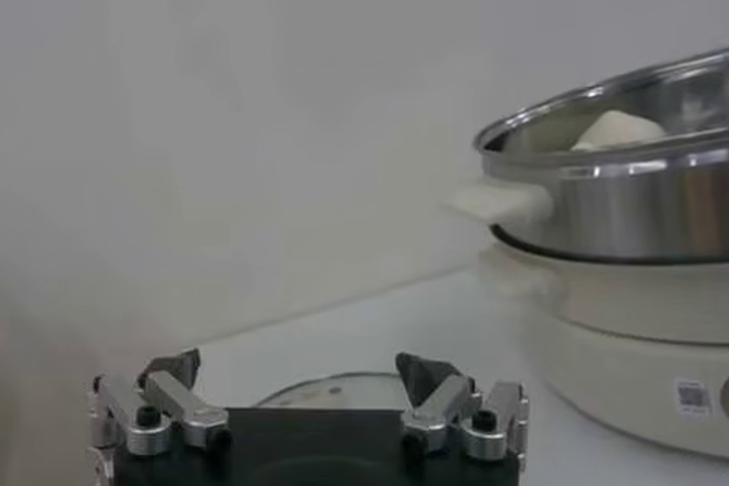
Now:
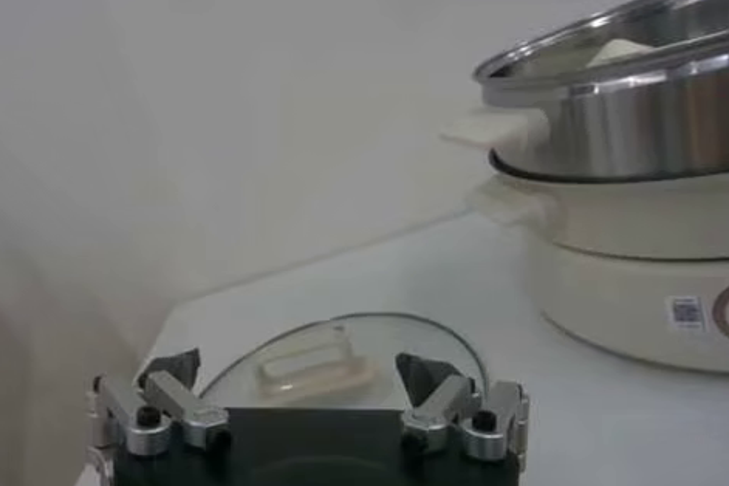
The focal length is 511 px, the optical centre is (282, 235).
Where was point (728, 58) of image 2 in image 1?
[726, 152]
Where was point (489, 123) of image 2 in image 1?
[491, 197]
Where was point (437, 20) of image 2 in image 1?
[435, 80]
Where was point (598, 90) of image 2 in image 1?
[598, 174]
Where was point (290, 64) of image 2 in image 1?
[289, 117]
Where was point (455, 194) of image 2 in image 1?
[452, 248]
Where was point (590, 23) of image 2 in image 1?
[585, 93]
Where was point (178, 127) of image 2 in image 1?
[177, 176]
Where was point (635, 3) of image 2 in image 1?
[629, 76]
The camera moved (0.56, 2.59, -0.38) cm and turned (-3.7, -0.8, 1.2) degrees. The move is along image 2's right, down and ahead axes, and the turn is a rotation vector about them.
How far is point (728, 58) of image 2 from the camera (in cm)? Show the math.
Match in image 1: (726, 152)
Lens distortion: small
Without the rotation = (726, 152) rotated by (3.7, 0.8, -1.2) degrees = (743, 107)
Parallax in y = 107 − 58 = 49 px
Pixels from centre = 107 − 235 = -128 px
Depth = (focal length × move down − pixels from centre × move ahead) / parallax = (511 × 2.59 − (-128) × (-0.38)) / 49 = (1323.49 − 48.64) / 49 = 1274.85 / 49 = 26.0 cm
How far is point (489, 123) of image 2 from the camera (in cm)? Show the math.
Match in image 1: (491, 197)
Lens distortion: small
Without the rotation = (491, 197) rotated by (3.7, 0.8, -1.2) degrees = (500, 159)
Parallax in y = 159 − 123 = 36 px
Pixels from centre = 159 − 235 = -76 px
Depth = (focal length × move down − pixels from centre × move ahead) / parallax = (511 × 2.59 − (-76) × (-0.38)) / 36 = (1323.49 − 28.88) / 36 = 1294.61 / 36 = 36.0 cm
